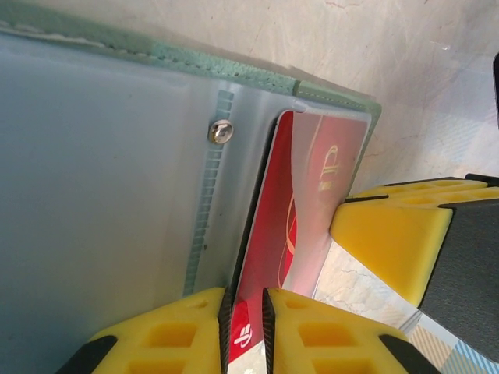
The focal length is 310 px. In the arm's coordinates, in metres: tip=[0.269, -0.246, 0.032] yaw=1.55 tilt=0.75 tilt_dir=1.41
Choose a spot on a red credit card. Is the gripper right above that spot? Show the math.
Red credit card: pixel (269, 234)
Going straight down, the gripper lands at: (236, 293)
Offset right in the image ≈ 0.015 m
Offset up in the image ≈ 0.016 m
Image right, in the arm's axes = (cos(yaw), sin(yaw)) = (cos(1.55), sin(1.55)) = (0.021, 1.000)
Image up, in the arm's axes = (-sin(yaw), cos(yaw)) = (-1.000, 0.021)
Move = offset right · image right + offset up · image up = 0.015 · (0.021, 1.000) + 0.016 · (-1.000, 0.021) = (-0.016, 0.015) m
Target = tip + move = (0.269, -0.246) + (-0.016, 0.015) = (0.253, -0.231) m
Distance to move = √((-0.016)² + 0.015²) = 0.022 m
Lined up (within 0.02 m)? 0.022 ≥ 0.02, so no
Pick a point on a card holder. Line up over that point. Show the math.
Card holder: pixel (196, 61)
Going straight down, the gripper lands at: (236, 293)
Offset right in the image ≈ -0.002 m
Offset up in the image ≈ 0.068 m
Image right, in the arm's axes = (cos(yaw), sin(yaw)) = (cos(1.55), sin(1.55)) = (0.021, 1.000)
Image up, in the arm's axes = (-sin(yaw), cos(yaw)) = (-1.000, 0.021)
Move = offset right · image right + offset up · image up = -0.002 · (0.021, 1.000) + 0.068 · (-1.000, 0.021) = (-0.068, -0.001) m
Target = tip + move = (0.269, -0.246) + (-0.068, -0.001) = (0.201, -0.247) m
Distance to move = √((-0.068)² + (-0.001)²) = 0.068 m
Lined up to begin with (within 0.02 m)? 0.068 ≥ 0.02, so no
